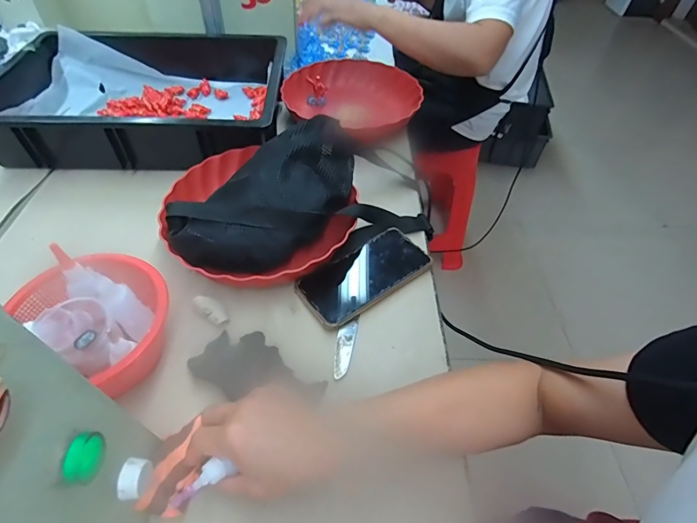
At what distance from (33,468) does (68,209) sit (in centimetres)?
45.9

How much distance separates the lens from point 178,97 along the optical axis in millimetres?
711

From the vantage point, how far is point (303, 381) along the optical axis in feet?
1.270

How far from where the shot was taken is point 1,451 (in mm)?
172

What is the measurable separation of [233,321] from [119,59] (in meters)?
0.585

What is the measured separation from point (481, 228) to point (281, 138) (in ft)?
3.802

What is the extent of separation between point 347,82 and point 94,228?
506 mm

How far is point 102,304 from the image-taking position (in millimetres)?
349

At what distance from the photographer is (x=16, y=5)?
0.713 meters

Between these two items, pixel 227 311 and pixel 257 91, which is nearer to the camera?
pixel 227 311

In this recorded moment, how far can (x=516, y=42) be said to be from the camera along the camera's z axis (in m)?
0.836

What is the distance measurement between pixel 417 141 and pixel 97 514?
989 mm

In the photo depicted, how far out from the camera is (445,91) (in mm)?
909

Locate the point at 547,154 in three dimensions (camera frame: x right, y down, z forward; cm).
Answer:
(89.3, -48.4, 179.8)

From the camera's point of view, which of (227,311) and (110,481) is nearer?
(110,481)

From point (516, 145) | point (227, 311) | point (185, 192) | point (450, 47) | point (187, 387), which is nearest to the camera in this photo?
point (187, 387)

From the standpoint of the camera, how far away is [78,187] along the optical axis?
1.820 ft

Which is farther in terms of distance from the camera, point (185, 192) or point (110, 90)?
point (110, 90)

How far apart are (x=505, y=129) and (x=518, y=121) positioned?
50mm

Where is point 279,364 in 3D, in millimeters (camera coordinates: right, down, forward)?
(-70, 105, 395)

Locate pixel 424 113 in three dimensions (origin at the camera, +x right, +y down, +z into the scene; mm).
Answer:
(181, -357, 950)

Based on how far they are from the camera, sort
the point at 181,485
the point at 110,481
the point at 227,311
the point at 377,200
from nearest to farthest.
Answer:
1. the point at 110,481
2. the point at 181,485
3. the point at 227,311
4. the point at 377,200

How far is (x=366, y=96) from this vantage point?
73.6 cm
